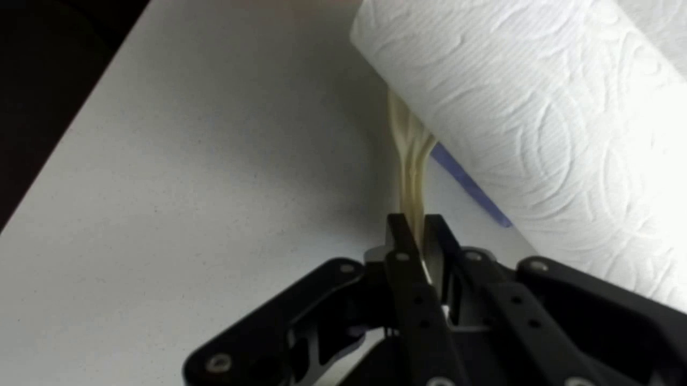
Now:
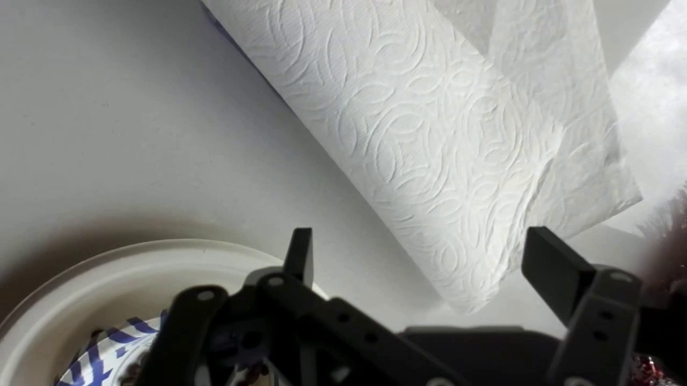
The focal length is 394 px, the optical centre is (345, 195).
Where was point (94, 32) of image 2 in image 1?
[267, 167]
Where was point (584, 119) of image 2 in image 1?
out of view
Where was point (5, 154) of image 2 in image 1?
[168, 316]
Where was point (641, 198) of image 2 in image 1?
out of view
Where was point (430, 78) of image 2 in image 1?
out of view
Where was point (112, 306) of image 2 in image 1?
out of view
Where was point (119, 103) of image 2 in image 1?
[292, 245]
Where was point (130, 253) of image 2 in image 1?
out of view
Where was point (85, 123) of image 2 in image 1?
[253, 273]
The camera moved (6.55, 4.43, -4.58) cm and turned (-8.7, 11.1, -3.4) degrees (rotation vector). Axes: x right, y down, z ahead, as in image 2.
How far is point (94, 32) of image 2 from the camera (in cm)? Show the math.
In image 1: (267, 167)
Lens distortion: small
Without the rotation = (267, 167) rotated by (8.7, -11.1, 3.4) degrees = (184, 95)
Shift in x = 184 - 94 = 90 px
Pixels from centre = 184 - 345 = -161 px
Depth = (focal length * move right - pixels from centre * move ahead) / shift = (394 * 6.55 - (-161) * (-4.58)) / 90 = (2580.7 - 737.38) / 90 = 1843.32 / 90 = 20.5 cm
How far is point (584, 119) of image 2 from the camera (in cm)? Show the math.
In image 1: out of view, so can't triangulate
Estimated depth ≈ 29.4 cm
